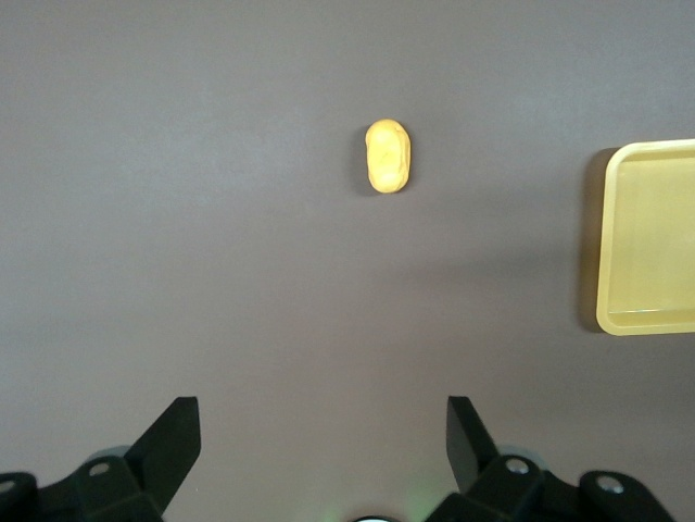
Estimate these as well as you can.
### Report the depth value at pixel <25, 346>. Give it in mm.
I'd estimate 654 millimetres.

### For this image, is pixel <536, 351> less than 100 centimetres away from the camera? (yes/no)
Yes.

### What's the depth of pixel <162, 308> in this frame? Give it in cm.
Roughly 63 centimetres from the viewpoint.

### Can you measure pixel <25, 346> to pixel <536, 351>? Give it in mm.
Around 784 millimetres.

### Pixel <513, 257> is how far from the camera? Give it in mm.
589 millimetres from the camera.

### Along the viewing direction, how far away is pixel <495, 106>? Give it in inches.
Approximately 22 inches.

